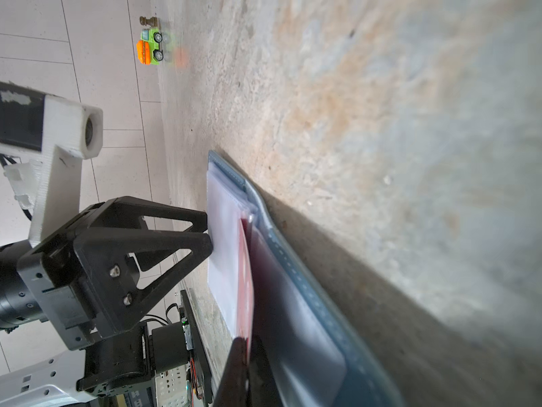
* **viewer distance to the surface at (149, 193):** 0.570 m.
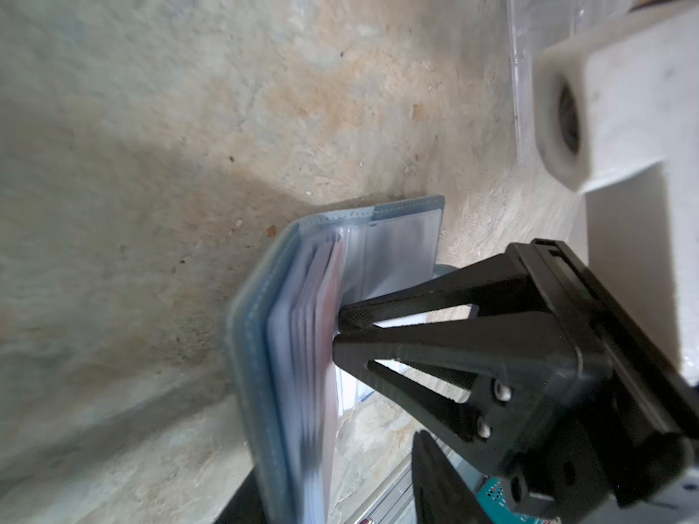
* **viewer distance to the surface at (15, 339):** 0.063 m.
